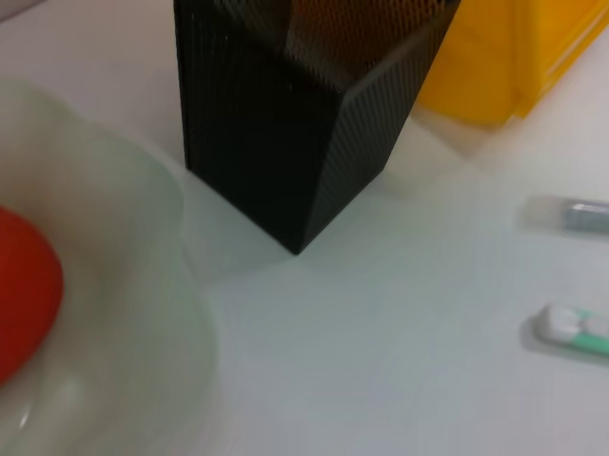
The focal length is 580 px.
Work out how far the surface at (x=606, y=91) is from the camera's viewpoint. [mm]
I'd say 355mm.

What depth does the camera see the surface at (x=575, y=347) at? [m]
It's about 0.269m away.

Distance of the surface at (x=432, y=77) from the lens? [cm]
The depth is 29.9cm.

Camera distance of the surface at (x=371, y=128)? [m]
That's 0.223m.

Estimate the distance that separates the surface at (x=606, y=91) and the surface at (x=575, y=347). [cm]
About 17.4cm, straight-line.

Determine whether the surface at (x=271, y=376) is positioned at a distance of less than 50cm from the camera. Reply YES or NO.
YES

